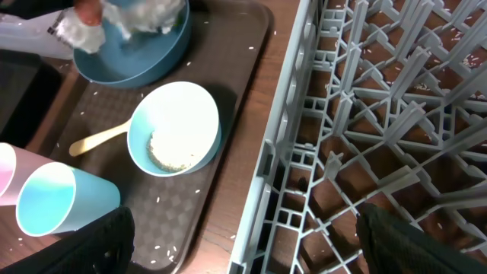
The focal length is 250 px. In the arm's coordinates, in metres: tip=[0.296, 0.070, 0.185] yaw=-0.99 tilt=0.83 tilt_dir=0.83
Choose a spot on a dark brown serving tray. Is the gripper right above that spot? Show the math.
Dark brown serving tray: at (198, 205)
Where the gripper would land: (286, 230)
Gap right in the image ≈ -0.103 m
Gap up in the image ≈ 0.028 m
Image right, in the arm's axes = (cos(yaw), sin(yaw)) = (cos(-0.99), sin(-0.99)) = (0.549, -0.836)
Image up, in the arm's axes = (-sin(yaw), cos(yaw)) = (0.836, 0.549)
Move = gap right * image right + gap up * image up = -0.103 * (0.549, -0.836) + 0.028 * (0.836, 0.549) = (-0.033, 0.101) m
Target = tip + move = (0.296, 0.070) + (-0.033, 0.101) = (0.263, 0.171) m
Distance to move = sqrt((-0.033)^2 + 0.101^2) = 0.106 m
Lined up (within 0.02 m)? 0.106 >= 0.02, so no
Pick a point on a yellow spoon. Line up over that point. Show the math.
Yellow spoon: at (100, 138)
Where the gripper would land: (286, 230)
Gap right in the image ≈ -0.270 m
Gap up in the image ≈ 0.127 m
Image right, in the arm's axes = (cos(yaw), sin(yaw)) = (cos(-0.99), sin(-0.99)) = (0.549, -0.836)
Image up, in the arm's axes = (-sin(yaw), cos(yaw)) = (0.836, 0.549)
Move = gap right * image right + gap up * image up = -0.270 * (0.549, -0.836) + 0.127 * (0.836, 0.549) = (-0.042, 0.295) m
Target = tip + move = (0.296, 0.070) + (-0.042, 0.295) = (0.254, 0.365) m
Distance to move = sqrt((-0.042)^2 + 0.295^2) = 0.298 m
Already lined up (within 0.02 m)? 0.298 >= 0.02, so no
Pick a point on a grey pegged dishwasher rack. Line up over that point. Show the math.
Grey pegged dishwasher rack: at (365, 114)
Where the gripper would land: (286, 230)
Gap right in the image ≈ 0.096 m
Gap up in the image ≈ 0.122 m
Image right, in the arm's axes = (cos(yaw), sin(yaw)) = (cos(-0.99), sin(-0.99)) = (0.549, -0.836)
Image up, in the arm's axes = (-sin(yaw), cos(yaw)) = (0.836, 0.549)
Move = gap right * image right + gap up * image up = 0.096 * (0.549, -0.836) + 0.122 * (0.836, 0.549) = (0.155, -0.013) m
Target = tip + move = (0.296, 0.070) + (0.155, -0.013) = (0.451, 0.057) m
Distance to move = sqrt(0.155^2 + (-0.013)^2) = 0.156 m
Already lined up (within 0.02 m)? 0.156 >= 0.02, so no
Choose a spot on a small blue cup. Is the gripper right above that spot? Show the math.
Small blue cup: at (62, 201)
Where the gripper would land: (286, 230)
Gap right in the image ≈ -0.280 m
Gap up in the image ≈ 0.032 m
Image right, in the arm's axes = (cos(yaw), sin(yaw)) = (cos(-0.99), sin(-0.99)) = (0.549, -0.836)
Image up, in the arm's axes = (-sin(yaw), cos(yaw)) = (0.836, 0.549)
Move = gap right * image right + gap up * image up = -0.280 * (0.549, -0.836) + 0.032 * (0.836, 0.549) = (-0.127, 0.252) m
Target = tip + move = (0.296, 0.070) + (-0.127, 0.252) = (0.169, 0.322) m
Distance to move = sqrt((-0.127)^2 + 0.252^2) = 0.282 m
Lined up (within 0.02 m)? 0.282 >= 0.02, so no
